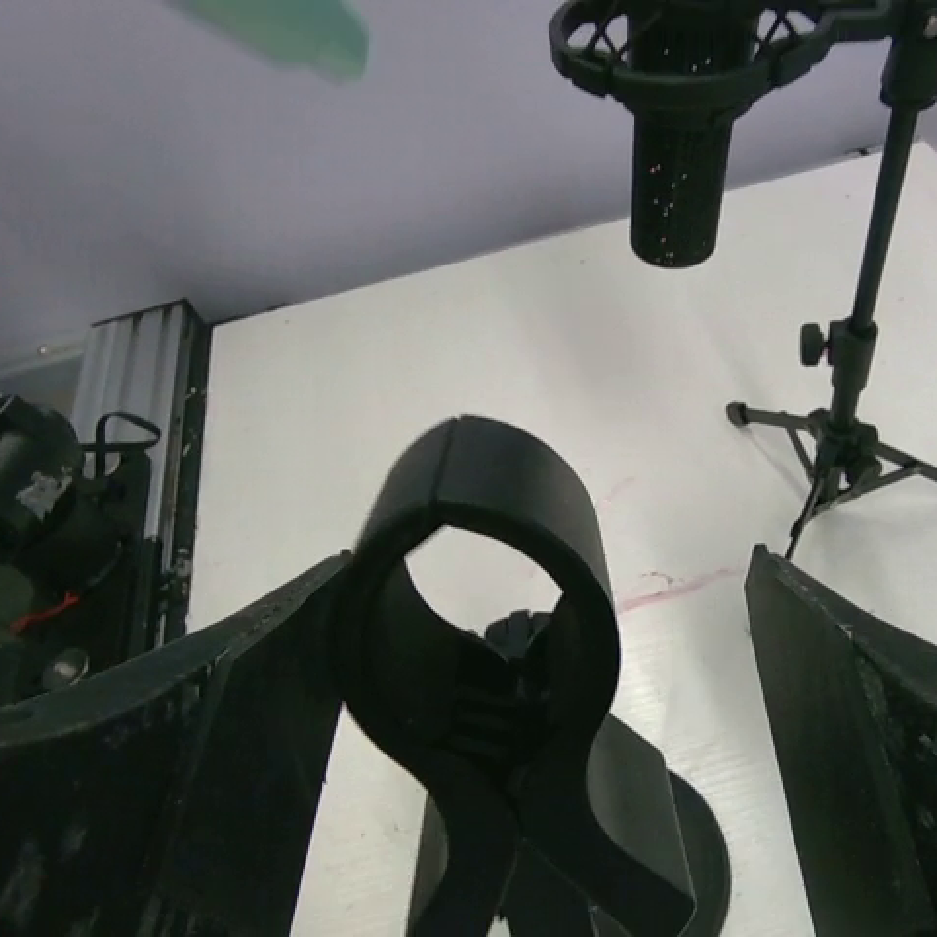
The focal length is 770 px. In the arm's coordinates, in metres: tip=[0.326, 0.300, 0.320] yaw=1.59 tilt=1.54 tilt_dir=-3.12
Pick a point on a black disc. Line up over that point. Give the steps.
Black disc: at (699, 824)
Spot straight below the gripper: (553, 574)
Gap right in the image ≈ 0.034 m
Gap up in the image ≈ 0.024 m (measured parallel to the ground, though from here the point appears below the landing spot)
Image right, in the arm's axes = (cos(yaw), sin(yaw)) = (cos(1.59), sin(1.59)) = (-0.019, 1.000)
Image up, in the arm's axes = (-sin(yaw), cos(yaw)) = (-1.000, -0.019)
Move = gap right × image right + gap up × image up = 0.034 × (-0.019, 1.000) + 0.024 × (-1.000, -0.019) = (-0.025, 0.034) m
Goal = tip + move = (0.326, 0.300) + (-0.025, 0.034) = (0.301, 0.334) m
Distance to move = √((-0.025)² + 0.034²) = 0.042 m
Lined up to begin with (within 0.02 m)? 0.042 ≥ 0.02, so no
